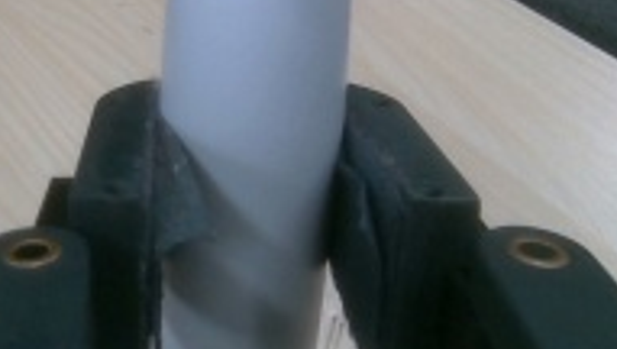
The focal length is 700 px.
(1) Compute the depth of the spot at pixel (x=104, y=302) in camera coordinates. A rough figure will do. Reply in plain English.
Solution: Depth: 7 centimetres.
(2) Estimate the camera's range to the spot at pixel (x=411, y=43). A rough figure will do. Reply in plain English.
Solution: Its depth is about 46 centimetres.
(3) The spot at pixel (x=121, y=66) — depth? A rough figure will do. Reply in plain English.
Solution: Somewhere near 42 centimetres.
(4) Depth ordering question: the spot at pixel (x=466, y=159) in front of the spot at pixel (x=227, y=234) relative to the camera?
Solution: No.
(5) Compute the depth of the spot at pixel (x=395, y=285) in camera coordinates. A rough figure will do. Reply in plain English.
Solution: It's roughly 8 centimetres from the lens.
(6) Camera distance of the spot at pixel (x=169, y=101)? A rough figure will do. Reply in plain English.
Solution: Estimated at 9 centimetres.
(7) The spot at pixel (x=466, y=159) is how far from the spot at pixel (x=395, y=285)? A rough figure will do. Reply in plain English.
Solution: Estimated: 33 centimetres.
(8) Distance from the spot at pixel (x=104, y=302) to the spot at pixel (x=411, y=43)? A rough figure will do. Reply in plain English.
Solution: I'd say 40 centimetres.
